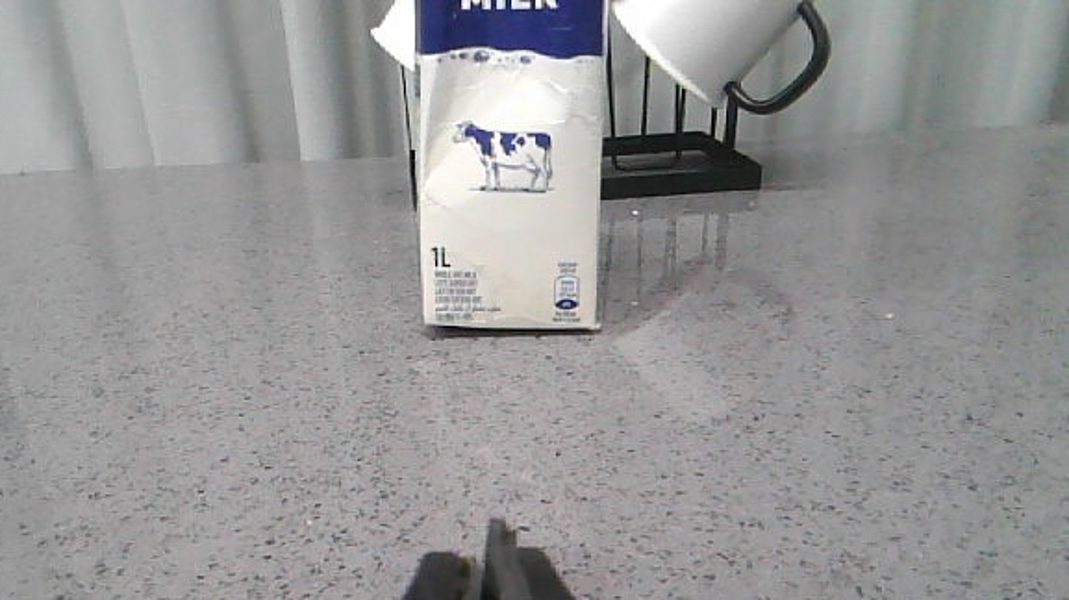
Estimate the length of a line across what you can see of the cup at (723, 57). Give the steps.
True size ≈ 10.1 cm
Edges: (651, 57), (829, 57)
Apparent size = 829 - 651 = 178 px
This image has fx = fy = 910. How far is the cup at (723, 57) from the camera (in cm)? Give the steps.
Distance from the camera = focal length × true size / apparent size = 910 × 10.1 / 178 = 51.6 cm
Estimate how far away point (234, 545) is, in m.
0.261
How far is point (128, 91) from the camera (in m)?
0.733
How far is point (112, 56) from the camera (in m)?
0.724
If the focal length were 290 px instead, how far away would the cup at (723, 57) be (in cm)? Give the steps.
Distance from the camera = focal length × true size / apparent size = 290 × 10.1 / 178 = 16.5 cm
